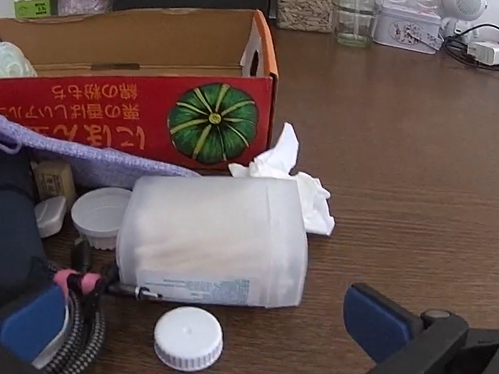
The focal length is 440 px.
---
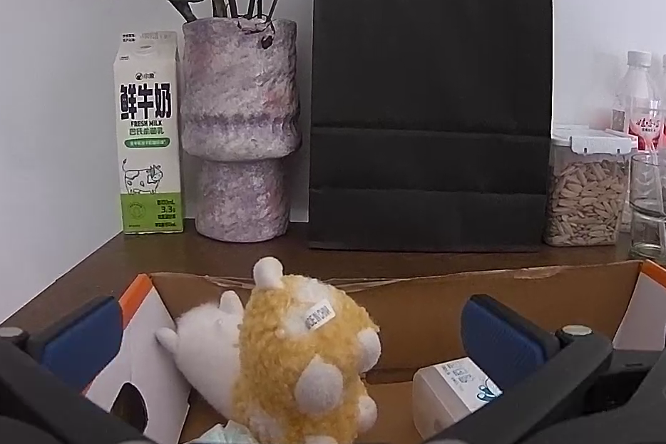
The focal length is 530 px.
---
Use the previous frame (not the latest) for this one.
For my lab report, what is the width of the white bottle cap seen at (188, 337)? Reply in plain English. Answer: Approximately 30 mm.
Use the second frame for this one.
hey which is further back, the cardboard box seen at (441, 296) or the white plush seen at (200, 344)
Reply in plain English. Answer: The cardboard box is further.
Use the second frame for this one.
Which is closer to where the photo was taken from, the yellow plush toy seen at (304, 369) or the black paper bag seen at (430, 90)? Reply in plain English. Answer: The yellow plush toy, it seems.
